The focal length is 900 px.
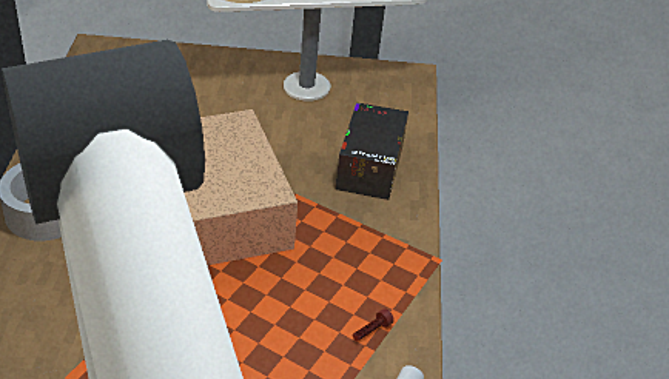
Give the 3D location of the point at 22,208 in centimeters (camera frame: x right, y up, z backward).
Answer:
(-37.3, -2.3, -104.1)

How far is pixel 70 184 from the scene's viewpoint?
0.419m

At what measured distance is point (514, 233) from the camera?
87.51 inches

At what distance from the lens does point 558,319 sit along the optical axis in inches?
79.80

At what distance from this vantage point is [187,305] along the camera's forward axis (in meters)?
0.383

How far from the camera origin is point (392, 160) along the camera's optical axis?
1.144 m

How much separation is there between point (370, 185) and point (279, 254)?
162 millimetres

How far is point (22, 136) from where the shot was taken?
0.411 metres

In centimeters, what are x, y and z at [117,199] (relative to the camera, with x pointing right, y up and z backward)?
(-9.9, -0.5, -40.5)

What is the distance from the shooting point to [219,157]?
1.094 meters

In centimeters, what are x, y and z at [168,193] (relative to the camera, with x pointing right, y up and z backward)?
(-7.8, -0.2, -41.9)

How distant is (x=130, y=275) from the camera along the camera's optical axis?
38.5 centimetres

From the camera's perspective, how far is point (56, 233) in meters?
1.069
